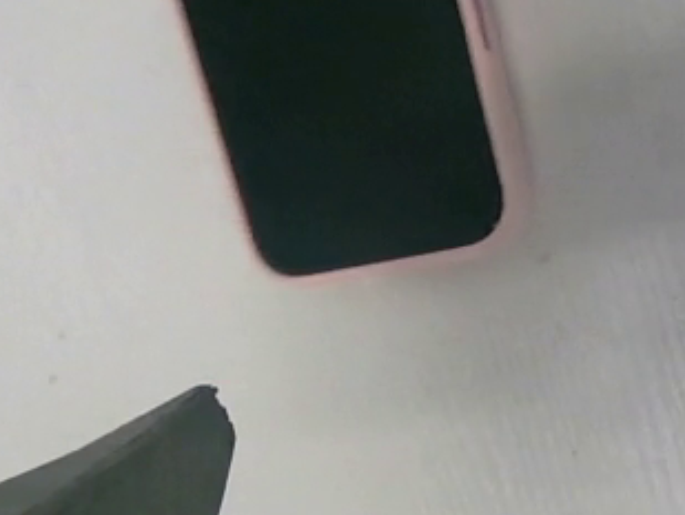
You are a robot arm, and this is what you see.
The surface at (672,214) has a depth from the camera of 183 mm.
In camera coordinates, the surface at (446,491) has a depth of 228 mm.
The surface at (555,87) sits 189 mm from the camera.
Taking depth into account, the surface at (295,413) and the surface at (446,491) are 48 mm apart.
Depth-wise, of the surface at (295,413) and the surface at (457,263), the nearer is the surface at (457,263).
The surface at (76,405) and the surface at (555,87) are 181 mm apart.
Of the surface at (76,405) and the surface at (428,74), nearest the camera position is the surface at (428,74).
